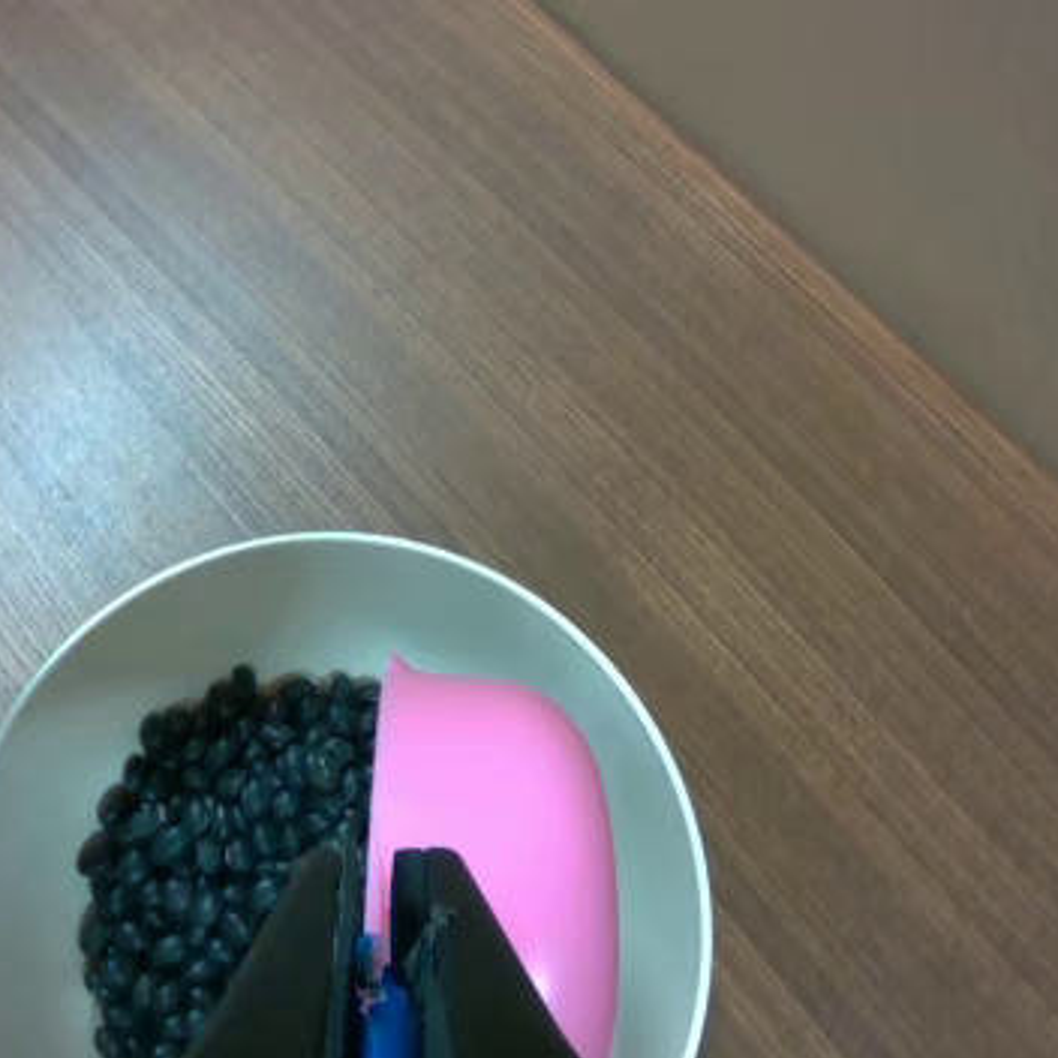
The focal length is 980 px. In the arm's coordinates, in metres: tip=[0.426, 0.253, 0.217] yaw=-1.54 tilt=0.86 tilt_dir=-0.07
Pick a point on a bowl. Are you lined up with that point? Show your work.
Bowl: at (299, 602)
Going straight down, the gripper lands at: (300, 952)
Gap right in the picture ≈ -0.007 m
Gap up in the picture ≈ 0.085 m
Picture right, in the arm's axes = (cos(yaw), sin(yaw)) = (cos(-1.54), sin(-1.54)) = (0.031, -1.000)
Picture up, in the arm's axes = (-sin(yaw), cos(yaw)) = (1.000, 0.031)
Move = gap right · picture right + gap up · picture up = -0.007 · (0.031, -1.000) + 0.085 · (1.000, 0.031) = (0.085, 0.010) m
New position = tip + move = (0.426, 0.253) + (0.085, 0.010) = (0.511, 0.263) m
Distance to move = √(0.085² + 0.010²) = 0.086 m
Lined up (within 0.02 m)? 0.086 ≥ 0.02, so no
